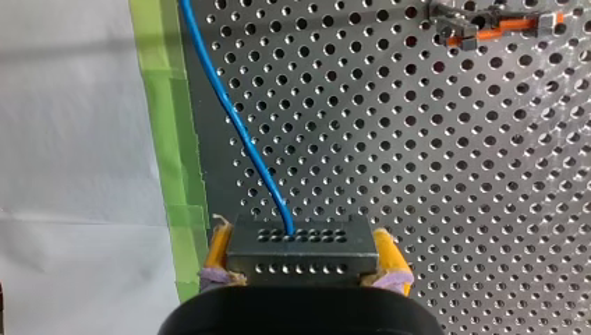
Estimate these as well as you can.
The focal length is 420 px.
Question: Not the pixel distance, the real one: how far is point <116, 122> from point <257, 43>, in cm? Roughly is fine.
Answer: Roughly 15 centimetres in a straight line.

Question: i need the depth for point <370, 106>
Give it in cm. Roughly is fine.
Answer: Roughly 34 centimetres.

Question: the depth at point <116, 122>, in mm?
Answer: Maybe 384 millimetres.

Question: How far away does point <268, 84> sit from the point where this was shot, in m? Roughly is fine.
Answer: It's about 0.34 metres away.

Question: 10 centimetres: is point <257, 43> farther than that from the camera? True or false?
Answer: true

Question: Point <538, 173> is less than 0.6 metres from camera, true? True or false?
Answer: true

